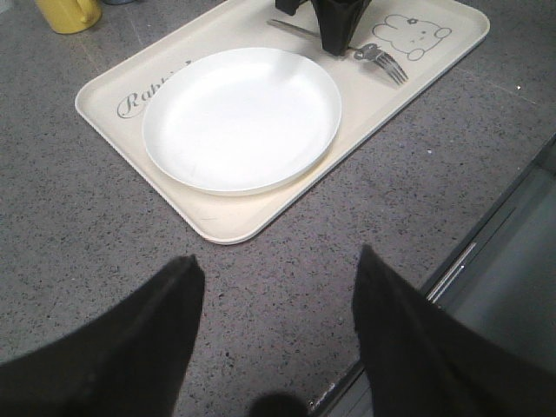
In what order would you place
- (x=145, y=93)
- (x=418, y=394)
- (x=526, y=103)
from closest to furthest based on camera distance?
(x=418, y=394) → (x=526, y=103) → (x=145, y=93)

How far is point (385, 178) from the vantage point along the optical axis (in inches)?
14.05

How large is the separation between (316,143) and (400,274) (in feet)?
0.439

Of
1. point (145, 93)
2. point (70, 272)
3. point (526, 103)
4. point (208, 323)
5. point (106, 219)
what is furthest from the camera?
point (145, 93)

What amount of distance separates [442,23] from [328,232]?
0.283 meters

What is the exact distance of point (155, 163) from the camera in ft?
1.270

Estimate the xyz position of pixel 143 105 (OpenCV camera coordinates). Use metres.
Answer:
(-0.139, -0.086, 0.440)

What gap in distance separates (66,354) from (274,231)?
27.0 cm

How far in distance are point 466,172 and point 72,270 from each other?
326 millimetres

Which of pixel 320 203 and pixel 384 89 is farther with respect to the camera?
pixel 384 89

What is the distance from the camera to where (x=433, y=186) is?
0.347 metres

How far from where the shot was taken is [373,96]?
0.411m

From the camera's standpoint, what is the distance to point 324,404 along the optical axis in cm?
26.4

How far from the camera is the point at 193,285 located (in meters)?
0.112

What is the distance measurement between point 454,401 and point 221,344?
0.245 meters

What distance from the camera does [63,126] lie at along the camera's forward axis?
1.437ft

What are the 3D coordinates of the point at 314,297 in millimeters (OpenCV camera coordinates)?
(26, 77, 304)

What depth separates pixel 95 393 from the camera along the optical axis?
0.066 meters

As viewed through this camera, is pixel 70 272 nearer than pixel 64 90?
Yes

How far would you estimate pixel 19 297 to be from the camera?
32.9cm

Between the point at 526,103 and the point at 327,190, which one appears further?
the point at 526,103

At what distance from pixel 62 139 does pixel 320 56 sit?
275 millimetres

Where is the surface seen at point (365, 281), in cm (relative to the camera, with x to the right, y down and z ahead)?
(2.4, 2.5, 11.6)
